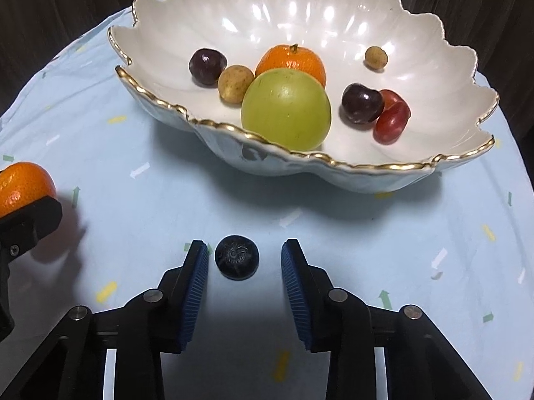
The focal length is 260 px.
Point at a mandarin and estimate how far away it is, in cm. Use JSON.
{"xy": [294, 56], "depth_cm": 14.8}
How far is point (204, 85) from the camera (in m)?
0.18
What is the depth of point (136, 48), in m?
0.15
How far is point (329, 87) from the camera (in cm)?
19.1
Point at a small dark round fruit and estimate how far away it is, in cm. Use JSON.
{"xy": [206, 64], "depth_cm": 17.1}
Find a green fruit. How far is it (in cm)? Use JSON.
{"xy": [285, 104], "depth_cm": 11.6}
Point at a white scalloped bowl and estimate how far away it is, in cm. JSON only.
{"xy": [241, 13], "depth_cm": 23.0}
